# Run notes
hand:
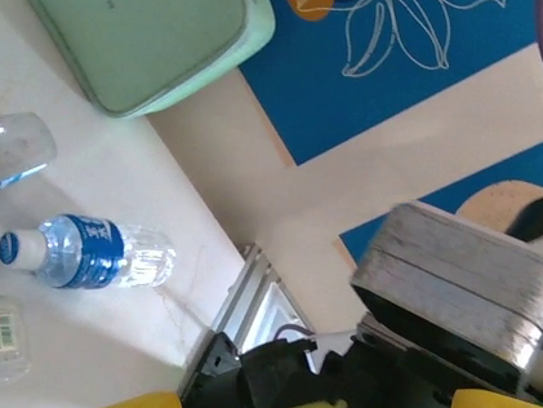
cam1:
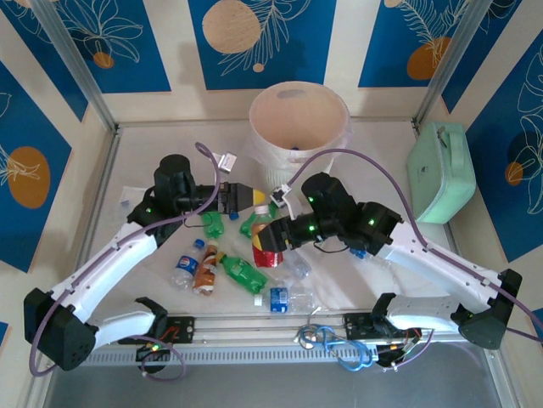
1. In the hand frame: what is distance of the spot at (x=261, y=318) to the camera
Approximately 28.5 inches.
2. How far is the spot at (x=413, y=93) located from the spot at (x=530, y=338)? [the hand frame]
Approximately 23.8 inches.
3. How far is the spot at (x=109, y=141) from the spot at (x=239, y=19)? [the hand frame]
Approximately 8.2 inches.
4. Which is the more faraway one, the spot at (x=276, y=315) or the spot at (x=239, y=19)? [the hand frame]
The spot at (x=276, y=315).
